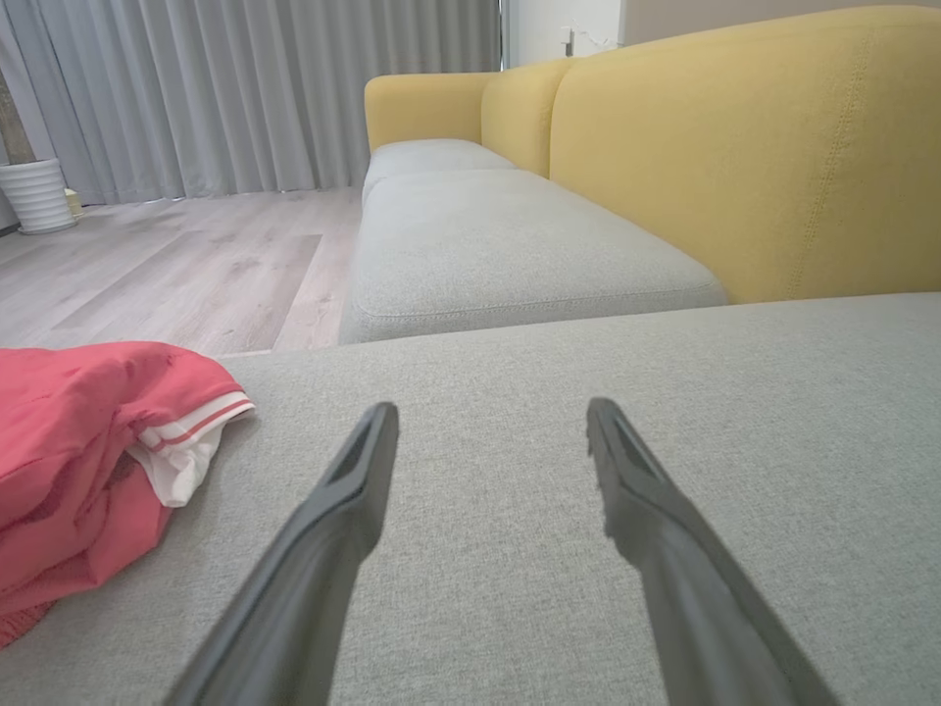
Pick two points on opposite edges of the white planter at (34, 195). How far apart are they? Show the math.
True size ≈ 28.3 cm
Opposite edges: (10, 202), (64, 187)
Apparent size = √((64 - 10)² + (202 - 187)²) = 56 px
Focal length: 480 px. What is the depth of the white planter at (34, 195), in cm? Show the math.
Distance from the camera = focal length × true size / apparent size = 480 × 28.3 / 56 = 242.6 cm
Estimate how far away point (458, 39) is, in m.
3.266
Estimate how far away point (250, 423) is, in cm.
34.3
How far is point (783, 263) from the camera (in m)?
0.665
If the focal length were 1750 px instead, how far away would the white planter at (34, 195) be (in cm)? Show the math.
Distance from the camera = focal length × true size / apparent size = 1750 × 28.3 / 56 = 884.4 cm
